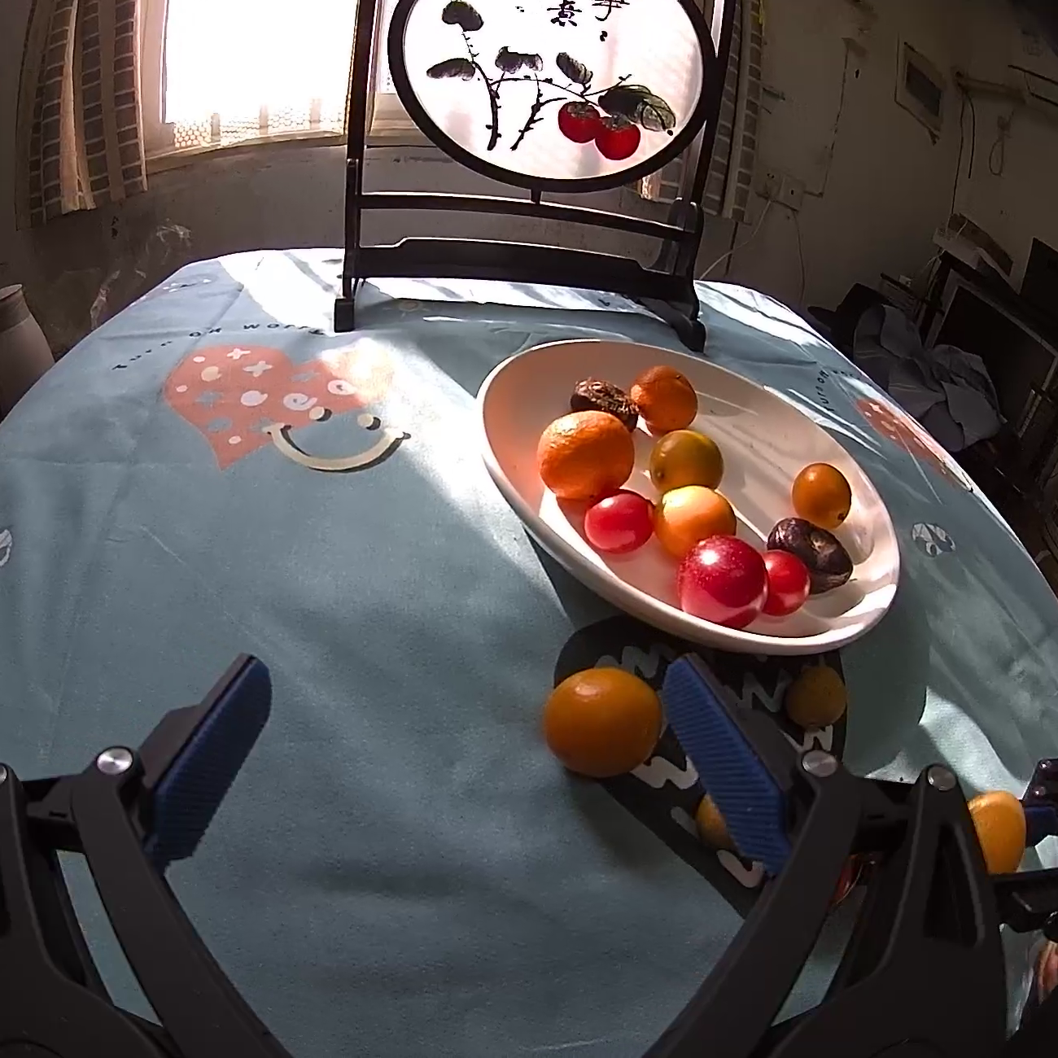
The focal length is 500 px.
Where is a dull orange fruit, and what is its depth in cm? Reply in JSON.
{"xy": [585, 449], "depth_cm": 21.4}
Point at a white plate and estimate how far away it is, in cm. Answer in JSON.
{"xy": [766, 439], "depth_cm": 31.2}
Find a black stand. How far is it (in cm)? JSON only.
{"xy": [666, 291], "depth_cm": 46.9}
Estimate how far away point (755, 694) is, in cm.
17.7
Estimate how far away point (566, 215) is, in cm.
41.5
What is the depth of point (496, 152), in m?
0.38
